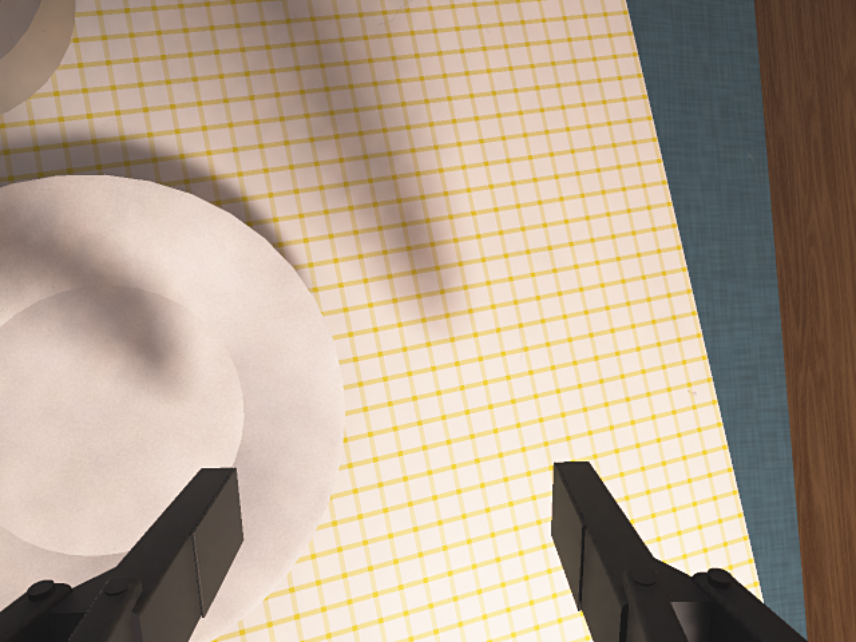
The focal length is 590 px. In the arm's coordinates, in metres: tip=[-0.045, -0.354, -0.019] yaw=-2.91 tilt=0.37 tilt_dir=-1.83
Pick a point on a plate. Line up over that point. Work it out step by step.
Plate: pixel (154, 384)
Going straight down, the gripper lands at: (377, 468)
Error right in the picture ~ -0.082 m
Error up in the picture ~ 0.035 m
Picture right, in the arm's axes = (cos(yaw), sin(yaw)) = (cos(-2.91), sin(-2.91)) = (-0.973, -0.230)
Picture up, in the arm's axes = (-sin(yaw), cos(yaw)) = (0.230, -0.973)
Move = error right * picture right + error up * picture up = -0.082 * (-0.973, -0.230) + 0.035 * (0.230, -0.973) = (0.088, -0.015) m
Target = tip + move = (-0.045, -0.354) + (0.088, -0.015) = (0.043, -0.369) m
Length of the move = sqrt(0.088**2 + (-0.015)**2) = 0.089 m
Lined up before the move (within 0.02 m)? 0.089 >= 0.02, so no
